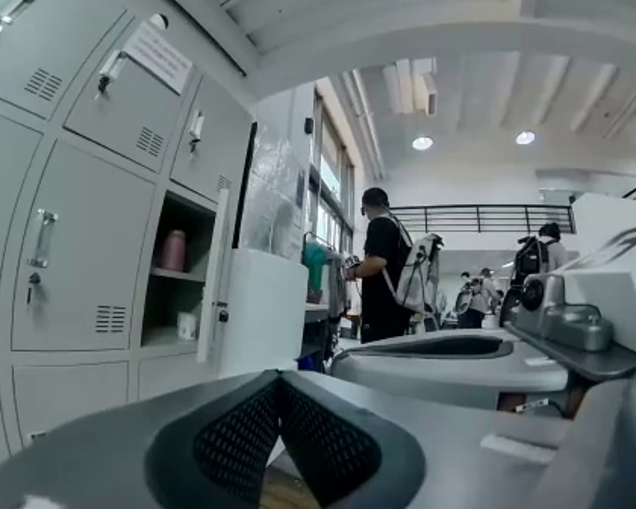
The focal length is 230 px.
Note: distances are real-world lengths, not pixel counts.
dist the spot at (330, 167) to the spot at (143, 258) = 4.60 m
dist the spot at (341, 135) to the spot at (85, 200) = 5.46 m
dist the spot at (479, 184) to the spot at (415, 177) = 1.72 m
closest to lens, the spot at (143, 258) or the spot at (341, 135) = The spot at (143, 258)
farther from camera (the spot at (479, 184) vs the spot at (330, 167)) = The spot at (479, 184)
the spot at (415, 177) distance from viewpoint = 6.19 m
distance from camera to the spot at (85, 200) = 0.32 m
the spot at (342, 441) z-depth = 0.06 m
